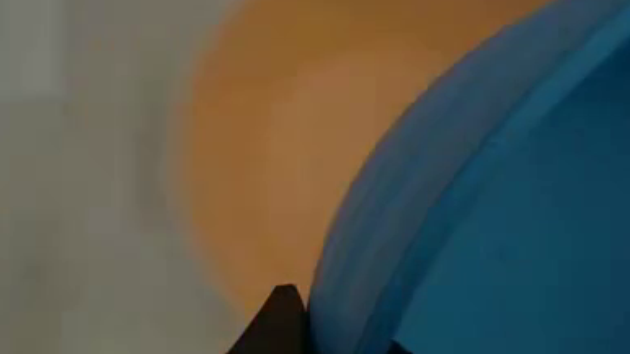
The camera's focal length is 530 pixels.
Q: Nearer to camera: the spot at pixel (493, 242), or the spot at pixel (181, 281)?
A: the spot at pixel (493, 242)
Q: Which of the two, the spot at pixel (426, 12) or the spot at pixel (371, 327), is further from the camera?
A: the spot at pixel (426, 12)
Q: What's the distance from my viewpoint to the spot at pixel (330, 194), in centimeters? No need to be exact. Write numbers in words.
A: twenty-six centimetres
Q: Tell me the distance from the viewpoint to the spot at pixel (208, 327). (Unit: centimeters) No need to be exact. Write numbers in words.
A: twenty-six centimetres
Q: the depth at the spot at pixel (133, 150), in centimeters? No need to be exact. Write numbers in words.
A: twenty-eight centimetres
